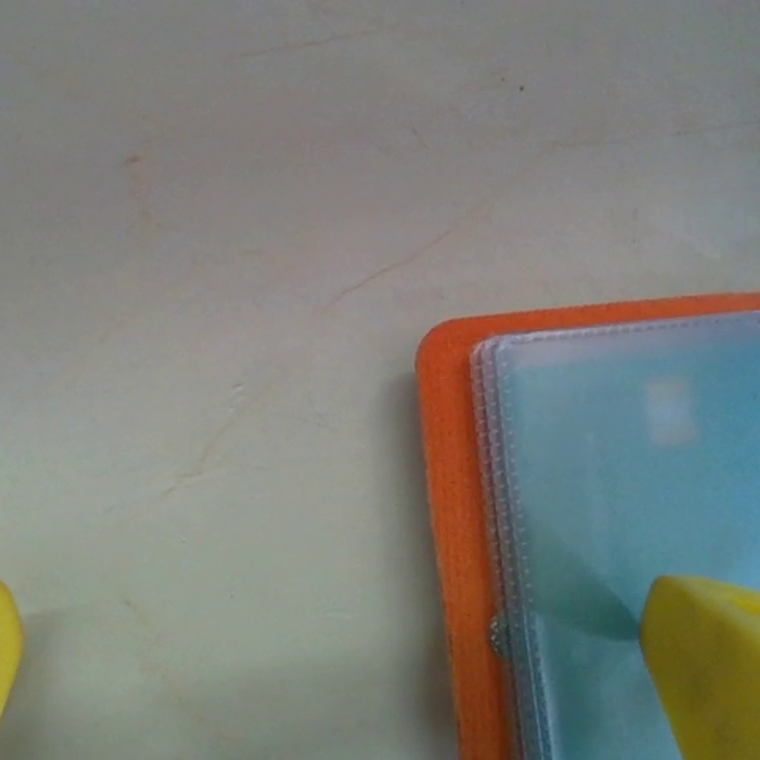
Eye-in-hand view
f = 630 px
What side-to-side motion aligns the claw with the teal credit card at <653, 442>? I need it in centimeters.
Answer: right 5.3 cm
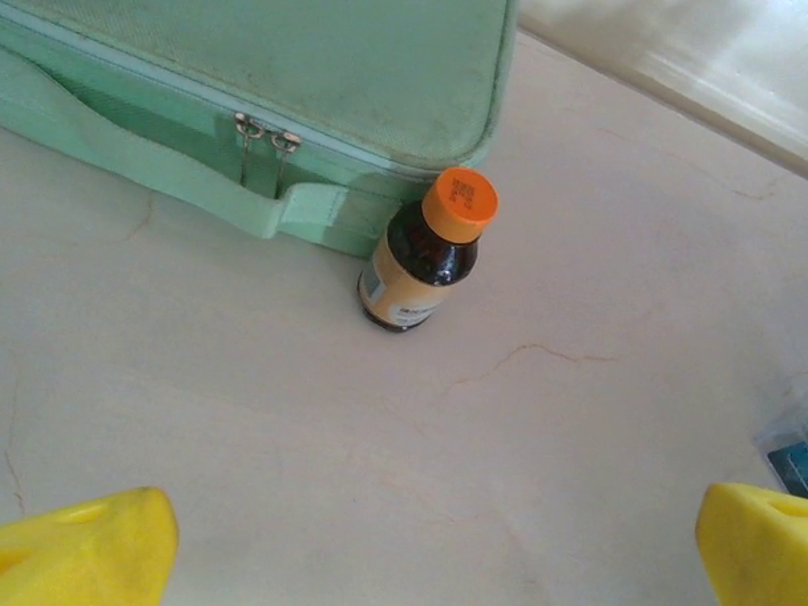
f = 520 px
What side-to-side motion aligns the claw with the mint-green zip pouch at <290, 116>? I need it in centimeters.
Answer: left 5.8 cm
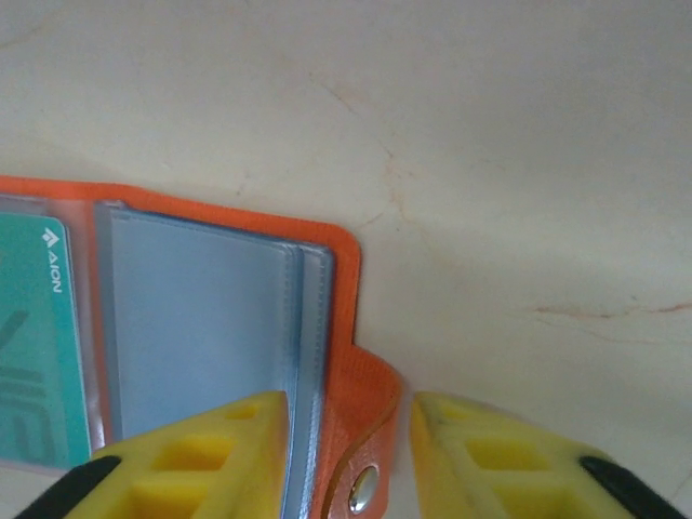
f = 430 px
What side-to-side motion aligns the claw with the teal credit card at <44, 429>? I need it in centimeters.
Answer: left 9.9 cm
